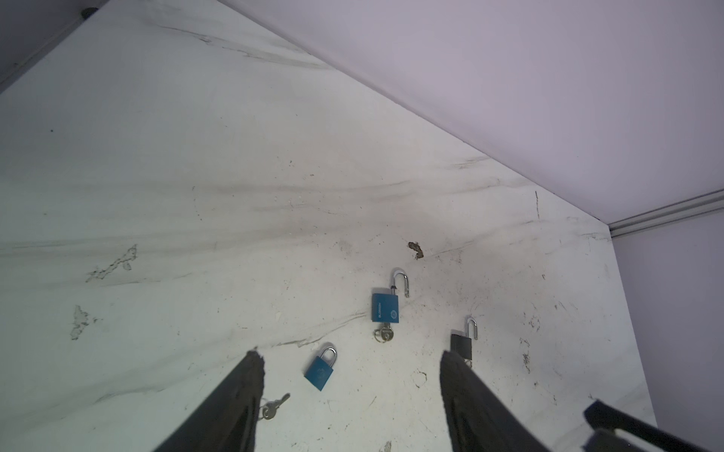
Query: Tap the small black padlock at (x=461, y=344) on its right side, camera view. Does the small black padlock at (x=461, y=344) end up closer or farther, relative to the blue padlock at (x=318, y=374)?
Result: closer
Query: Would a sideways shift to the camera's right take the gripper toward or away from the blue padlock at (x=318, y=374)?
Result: away from
